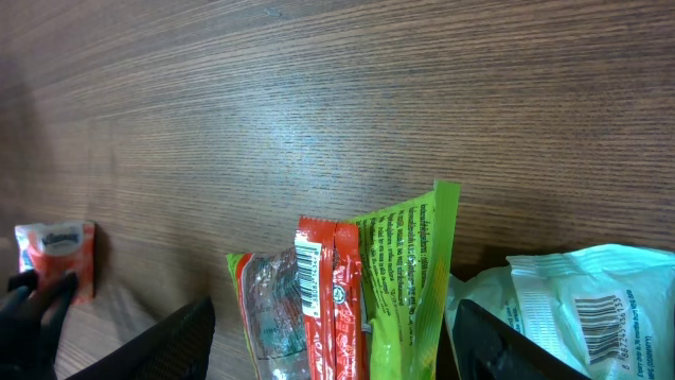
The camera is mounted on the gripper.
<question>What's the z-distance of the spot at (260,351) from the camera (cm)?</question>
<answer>About 18.4 cm.</answer>
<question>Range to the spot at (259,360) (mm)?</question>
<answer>I'd estimate 186 mm.</answer>
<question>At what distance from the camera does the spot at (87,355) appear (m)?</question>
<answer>I'd say 0.322 m.</answer>
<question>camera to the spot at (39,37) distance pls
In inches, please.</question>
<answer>Estimated at 14.2 in.</answer>
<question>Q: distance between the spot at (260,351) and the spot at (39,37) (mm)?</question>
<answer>Somewhere around 413 mm.</answer>
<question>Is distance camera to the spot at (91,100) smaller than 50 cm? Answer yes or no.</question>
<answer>Yes.</answer>
